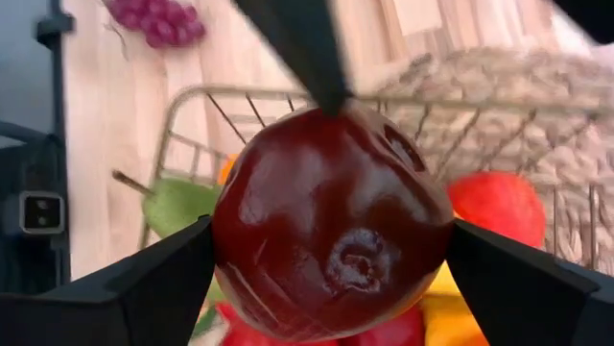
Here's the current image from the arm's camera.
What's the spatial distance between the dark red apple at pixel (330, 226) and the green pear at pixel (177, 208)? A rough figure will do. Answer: Roughly 115 mm.
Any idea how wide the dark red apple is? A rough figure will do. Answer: About 71 mm.
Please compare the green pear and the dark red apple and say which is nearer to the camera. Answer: The dark red apple sits closer.
